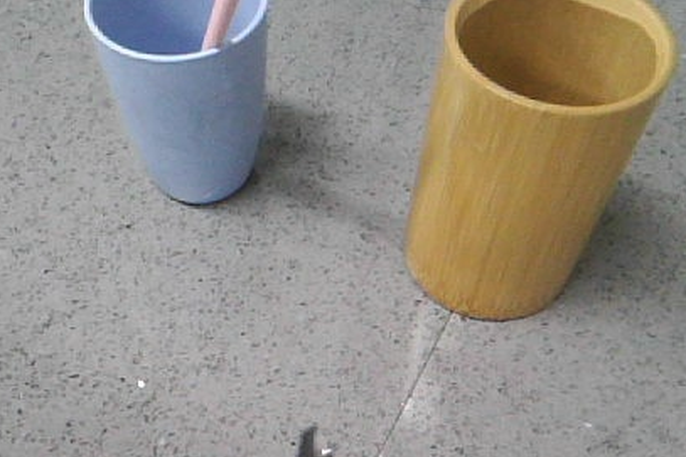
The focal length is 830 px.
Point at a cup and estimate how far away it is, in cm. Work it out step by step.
Position in the image: (192, 103)
Edge pixels: (105, 74), (263, 74)
Size in the image = 263 − 105 = 158 px
Actual size ≈ 6.9 cm
Distance = focal length × actual size / size in the image = 830 × 6.9 / 158 = 36.2 cm
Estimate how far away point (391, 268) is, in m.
0.406
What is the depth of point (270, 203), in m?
0.430
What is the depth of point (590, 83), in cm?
34.2
